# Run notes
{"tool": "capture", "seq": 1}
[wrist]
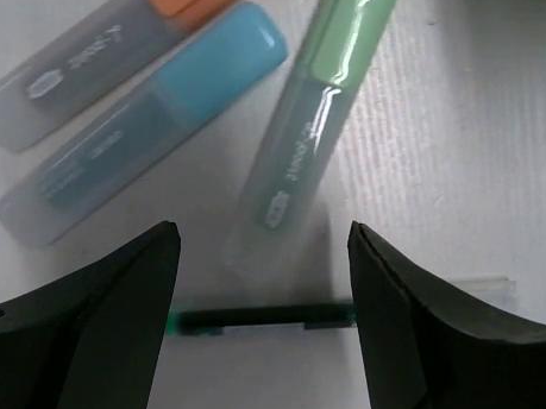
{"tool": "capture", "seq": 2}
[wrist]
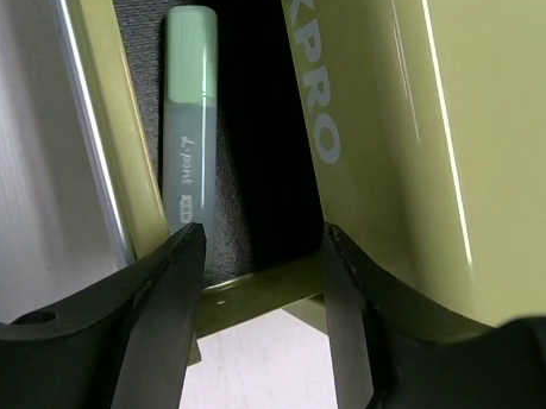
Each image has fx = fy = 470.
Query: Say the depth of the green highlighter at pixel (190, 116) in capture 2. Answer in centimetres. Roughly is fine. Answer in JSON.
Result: {"result_cm": 20}
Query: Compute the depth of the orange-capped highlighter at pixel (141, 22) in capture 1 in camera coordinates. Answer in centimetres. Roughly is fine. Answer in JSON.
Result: {"result_cm": 15}
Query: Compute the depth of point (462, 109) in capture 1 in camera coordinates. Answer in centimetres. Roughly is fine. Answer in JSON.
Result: {"result_cm": 17}
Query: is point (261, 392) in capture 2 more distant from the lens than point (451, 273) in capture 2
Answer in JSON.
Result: {"result": true}
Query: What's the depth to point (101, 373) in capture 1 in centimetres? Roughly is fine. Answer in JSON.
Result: {"result_cm": 9}
